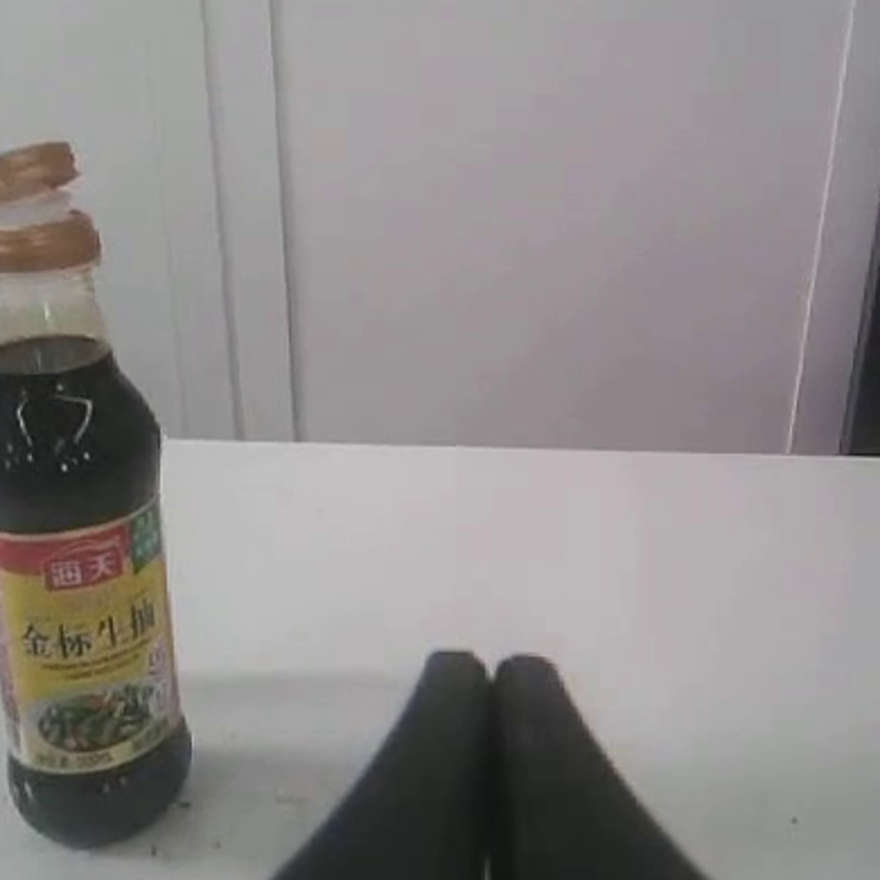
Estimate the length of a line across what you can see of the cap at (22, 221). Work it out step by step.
Actual size ≈ 3.5 cm
Opposite edges: (7, 153), (34, 269)
Apparent size = √((34 - 7)² + (269 - 153)²) = 119 px
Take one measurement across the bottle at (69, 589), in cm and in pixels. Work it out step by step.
Actual size ≈ 24.5 cm
Opposite edges: (25, 147), (96, 845)
Apparent size = √((96 - 25)² + (845 - 147)²) = 702 px
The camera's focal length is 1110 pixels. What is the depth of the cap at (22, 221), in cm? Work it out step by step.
Distance = focal length × actual size / apparent size = 1110 × 3.5 / 119 = 32.6 cm
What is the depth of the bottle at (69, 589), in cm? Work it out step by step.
Distance = focal length × actual size / apparent size = 1110 × 24.5 / 702 = 38.7 cm
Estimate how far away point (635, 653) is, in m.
0.543
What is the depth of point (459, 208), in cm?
114.3
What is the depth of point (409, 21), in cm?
106.7
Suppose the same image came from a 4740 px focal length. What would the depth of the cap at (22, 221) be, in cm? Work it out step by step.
Distance = focal length × actual size / apparent size = 4740 × 3.5 / 119 = 139.4 cm
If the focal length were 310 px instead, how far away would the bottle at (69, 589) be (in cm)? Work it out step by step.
Distance = focal length × actual size / apparent size = 310 × 24.5 / 702 = 10.8 cm
